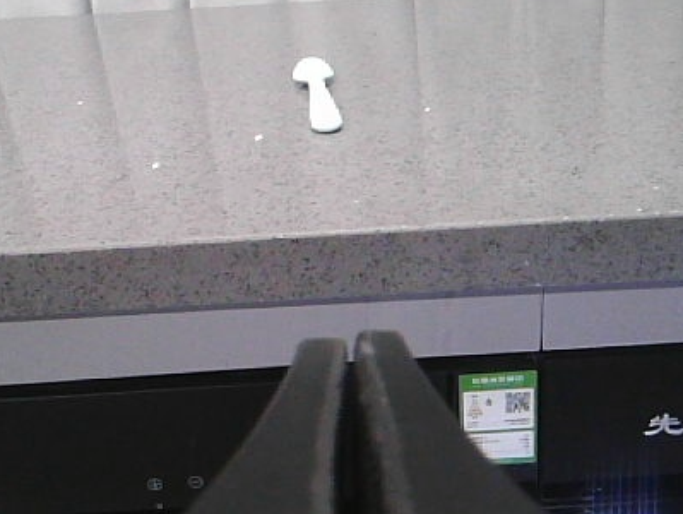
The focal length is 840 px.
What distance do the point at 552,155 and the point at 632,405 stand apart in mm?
152

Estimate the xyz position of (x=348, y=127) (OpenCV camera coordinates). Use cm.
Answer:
(0.5, -8.9, 58.1)

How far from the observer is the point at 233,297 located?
0.46m

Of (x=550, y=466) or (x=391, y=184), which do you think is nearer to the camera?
(x=391, y=184)

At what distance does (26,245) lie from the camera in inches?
17.69

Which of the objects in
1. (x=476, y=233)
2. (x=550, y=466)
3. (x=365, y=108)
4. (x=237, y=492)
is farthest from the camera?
(x=365, y=108)

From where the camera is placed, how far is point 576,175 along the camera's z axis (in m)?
0.48

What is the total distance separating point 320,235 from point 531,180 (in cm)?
12.9

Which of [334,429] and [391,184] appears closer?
[334,429]

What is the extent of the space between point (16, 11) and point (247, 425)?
72.8 cm

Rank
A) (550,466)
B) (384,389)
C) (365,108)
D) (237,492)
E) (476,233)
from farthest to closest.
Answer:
(365,108)
(550,466)
(476,233)
(384,389)
(237,492)

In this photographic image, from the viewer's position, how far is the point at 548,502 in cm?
53.7

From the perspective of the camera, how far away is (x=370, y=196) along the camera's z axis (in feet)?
1.56

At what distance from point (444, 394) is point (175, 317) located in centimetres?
15.9

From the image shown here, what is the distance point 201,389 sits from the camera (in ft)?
1.62

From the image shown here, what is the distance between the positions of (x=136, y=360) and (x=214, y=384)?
4.6 centimetres

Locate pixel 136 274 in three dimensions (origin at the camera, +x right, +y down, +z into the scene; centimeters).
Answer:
(-10.8, 0.9, 45.0)

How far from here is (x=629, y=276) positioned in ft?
1.47

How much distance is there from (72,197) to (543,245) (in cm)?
27.2

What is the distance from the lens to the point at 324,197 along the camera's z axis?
0.48 m

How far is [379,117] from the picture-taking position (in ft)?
1.96

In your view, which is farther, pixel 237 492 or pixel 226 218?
pixel 226 218

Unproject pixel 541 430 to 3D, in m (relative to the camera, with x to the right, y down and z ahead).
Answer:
(0.117, 0.101, 0.511)
